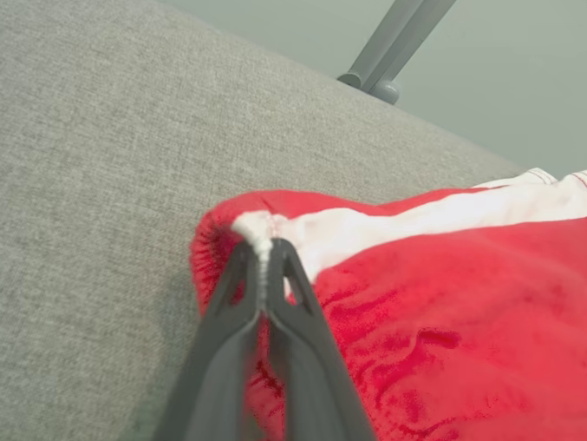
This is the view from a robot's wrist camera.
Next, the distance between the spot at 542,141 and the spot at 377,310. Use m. 0.693 metres.
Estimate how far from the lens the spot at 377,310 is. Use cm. 14.9 centimetres.
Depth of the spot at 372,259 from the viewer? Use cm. 16.0 centimetres.
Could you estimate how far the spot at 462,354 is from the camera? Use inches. 5.8 inches.
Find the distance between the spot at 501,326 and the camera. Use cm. 16.8 centimetres.
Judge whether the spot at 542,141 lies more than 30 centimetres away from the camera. Yes.
